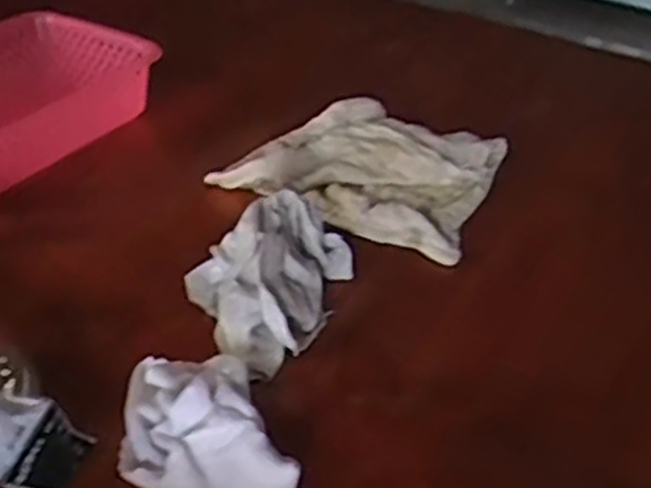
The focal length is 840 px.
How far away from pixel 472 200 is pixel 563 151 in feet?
0.436

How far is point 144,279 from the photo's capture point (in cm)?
72.7

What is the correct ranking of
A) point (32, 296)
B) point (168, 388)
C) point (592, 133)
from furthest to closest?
point (592, 133) → point (32, 296) → point (168, 388)

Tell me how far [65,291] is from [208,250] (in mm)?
133

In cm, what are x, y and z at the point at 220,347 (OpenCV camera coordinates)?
(-7.9, 7.8, 62.7)

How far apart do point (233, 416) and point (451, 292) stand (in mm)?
255

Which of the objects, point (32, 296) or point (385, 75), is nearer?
point (32, 296)

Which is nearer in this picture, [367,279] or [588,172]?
[367,279]

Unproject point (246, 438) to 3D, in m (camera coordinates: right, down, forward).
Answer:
(-0.050, 0.122, 0.522)

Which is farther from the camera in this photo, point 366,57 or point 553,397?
point 366,57

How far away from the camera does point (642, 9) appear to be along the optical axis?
2063 millimetres

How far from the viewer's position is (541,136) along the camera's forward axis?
0.853 metres

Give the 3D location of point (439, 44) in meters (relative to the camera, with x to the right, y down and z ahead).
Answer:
(0.122, -0.212, 0.904)

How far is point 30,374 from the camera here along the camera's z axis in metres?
0.569

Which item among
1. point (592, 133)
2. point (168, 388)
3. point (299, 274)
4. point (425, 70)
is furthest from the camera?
point (425, 70)

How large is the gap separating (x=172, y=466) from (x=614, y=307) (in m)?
0.741

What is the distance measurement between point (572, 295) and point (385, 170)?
407 mm

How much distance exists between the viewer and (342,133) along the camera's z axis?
85.1cm

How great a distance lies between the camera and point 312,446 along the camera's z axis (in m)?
0.582

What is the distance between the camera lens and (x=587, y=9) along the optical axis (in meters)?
2.202

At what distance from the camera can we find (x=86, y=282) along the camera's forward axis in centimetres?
73.7

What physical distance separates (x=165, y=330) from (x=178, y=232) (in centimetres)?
11.8

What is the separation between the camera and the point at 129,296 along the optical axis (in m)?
0.717
